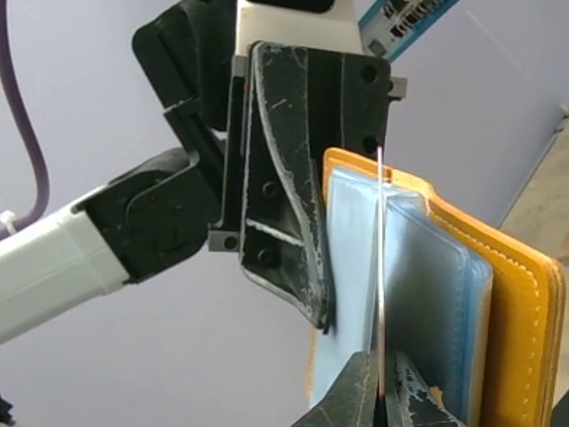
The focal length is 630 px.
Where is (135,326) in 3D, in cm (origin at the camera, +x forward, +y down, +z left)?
(79.0, 13.7, 17.6)

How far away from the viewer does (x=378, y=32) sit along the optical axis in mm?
514

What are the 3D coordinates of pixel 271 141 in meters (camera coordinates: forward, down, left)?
(0.257, -0.028, 0.004)

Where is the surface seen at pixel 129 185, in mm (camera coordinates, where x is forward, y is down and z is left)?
(376, -15, 85)

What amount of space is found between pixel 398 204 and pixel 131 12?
0.756 m

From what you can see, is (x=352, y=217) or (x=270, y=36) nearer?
(x=352, y=217)

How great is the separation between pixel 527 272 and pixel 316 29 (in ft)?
0.681

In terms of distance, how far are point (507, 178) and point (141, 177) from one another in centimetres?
70.0

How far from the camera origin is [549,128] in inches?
37.87

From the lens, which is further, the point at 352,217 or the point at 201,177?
the point at 201,177

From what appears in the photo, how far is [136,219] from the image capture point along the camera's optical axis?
0.376 metres

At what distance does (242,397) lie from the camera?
31.91 inches

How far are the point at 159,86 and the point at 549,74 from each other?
29.97 inches

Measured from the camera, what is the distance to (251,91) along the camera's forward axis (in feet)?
0.909

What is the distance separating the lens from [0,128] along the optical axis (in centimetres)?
77.0

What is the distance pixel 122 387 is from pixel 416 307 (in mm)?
713

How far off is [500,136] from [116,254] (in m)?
0.712

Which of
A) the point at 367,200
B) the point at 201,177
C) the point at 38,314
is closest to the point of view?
the point at 367,200

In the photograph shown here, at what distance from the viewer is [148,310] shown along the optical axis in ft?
2.608

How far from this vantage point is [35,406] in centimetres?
75.7

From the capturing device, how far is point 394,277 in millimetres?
135

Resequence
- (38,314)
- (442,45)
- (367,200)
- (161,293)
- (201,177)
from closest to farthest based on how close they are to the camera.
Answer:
(367,200) < (201,177) < (38,314) < (161,293) < (442,45)

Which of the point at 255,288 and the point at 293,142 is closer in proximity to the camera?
the point at 293,142
